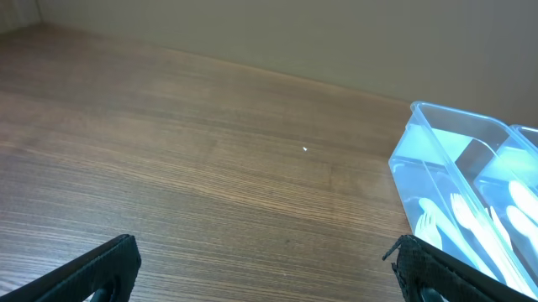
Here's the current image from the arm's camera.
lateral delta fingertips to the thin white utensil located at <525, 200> 305 mm to the right, roughly.
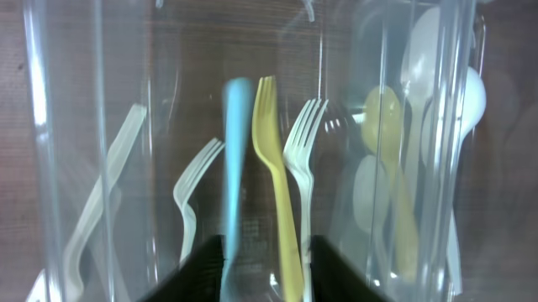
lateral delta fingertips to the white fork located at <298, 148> 22 mm to the right, roughly.
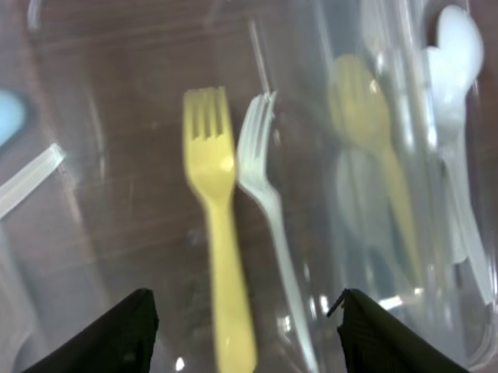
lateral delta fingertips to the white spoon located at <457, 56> 132 mm to the right, roughly.
